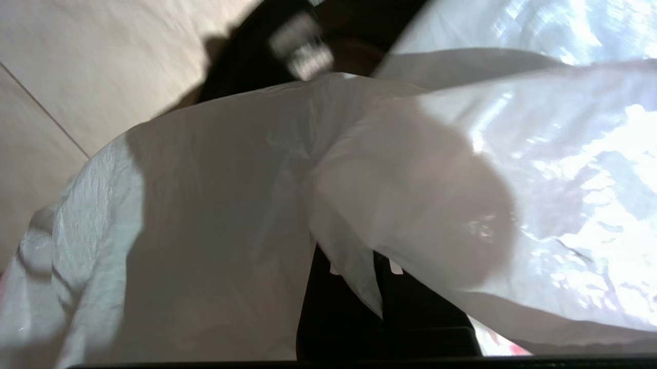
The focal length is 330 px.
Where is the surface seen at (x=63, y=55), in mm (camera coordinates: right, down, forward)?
(-295, -149, 369)

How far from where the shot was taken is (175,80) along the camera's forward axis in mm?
395

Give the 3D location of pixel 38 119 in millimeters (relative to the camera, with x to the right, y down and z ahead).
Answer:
(-336, -81, 384)

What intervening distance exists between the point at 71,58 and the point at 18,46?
4.9 centimetres

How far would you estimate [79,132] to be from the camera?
39.6cm

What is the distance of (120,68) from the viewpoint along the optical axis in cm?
38.2

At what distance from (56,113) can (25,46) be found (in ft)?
0.23

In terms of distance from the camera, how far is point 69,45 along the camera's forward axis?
0.37 m

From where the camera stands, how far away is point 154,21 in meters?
0.37

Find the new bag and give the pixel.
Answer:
(216, 205)

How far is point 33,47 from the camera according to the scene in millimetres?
362

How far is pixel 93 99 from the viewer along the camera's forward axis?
15.23 inches

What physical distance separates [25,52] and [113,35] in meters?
0.09

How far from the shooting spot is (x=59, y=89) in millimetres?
379

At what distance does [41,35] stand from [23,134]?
114 millimetres
